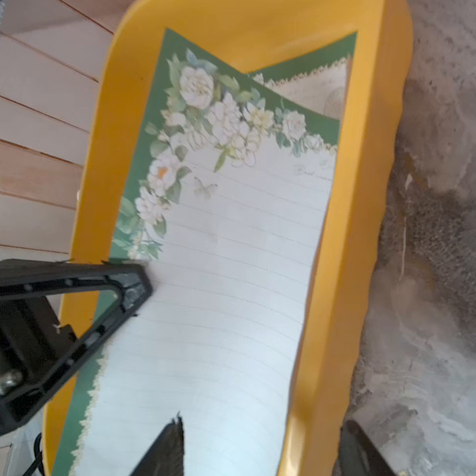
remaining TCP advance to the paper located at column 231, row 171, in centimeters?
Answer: 9.8 centimeters
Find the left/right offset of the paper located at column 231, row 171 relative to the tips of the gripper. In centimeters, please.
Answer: Left by 1.7 centimeters
